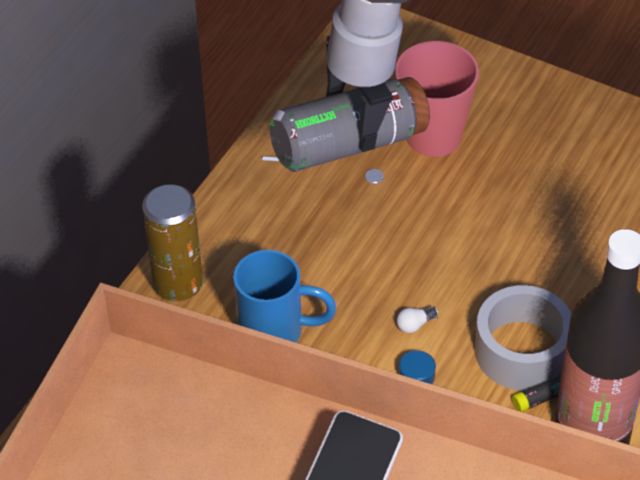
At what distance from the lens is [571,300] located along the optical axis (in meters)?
1.933

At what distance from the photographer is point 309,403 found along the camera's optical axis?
185.1 centimetres

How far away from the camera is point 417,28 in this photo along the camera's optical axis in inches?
86.38

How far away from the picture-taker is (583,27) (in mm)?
3442

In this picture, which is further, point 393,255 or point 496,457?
point 393,255

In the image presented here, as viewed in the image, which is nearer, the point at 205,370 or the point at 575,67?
the point at 205,370

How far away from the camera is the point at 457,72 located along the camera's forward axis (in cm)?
204.6

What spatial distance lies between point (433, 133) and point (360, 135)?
25.1 centimetres

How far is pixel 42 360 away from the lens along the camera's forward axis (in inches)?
95.61

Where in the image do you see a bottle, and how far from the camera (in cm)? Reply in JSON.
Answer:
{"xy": [605, 349], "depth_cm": 165.6}

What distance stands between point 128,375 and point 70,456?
109 millimetres

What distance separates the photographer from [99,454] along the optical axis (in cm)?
181.6

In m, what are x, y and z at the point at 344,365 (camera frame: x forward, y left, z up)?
(1.795, -0.024, -0.122)

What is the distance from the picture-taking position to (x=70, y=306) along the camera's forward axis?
244.2 centimetres

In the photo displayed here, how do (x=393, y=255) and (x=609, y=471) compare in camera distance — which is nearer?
(x=609, y=471)

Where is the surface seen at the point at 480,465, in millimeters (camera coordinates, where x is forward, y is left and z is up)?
(1802, -157, -220)

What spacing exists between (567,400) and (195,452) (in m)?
0.368

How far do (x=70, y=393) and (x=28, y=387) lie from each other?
0.590 metres

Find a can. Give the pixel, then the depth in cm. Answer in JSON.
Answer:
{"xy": [173, 242], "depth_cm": 185.8}
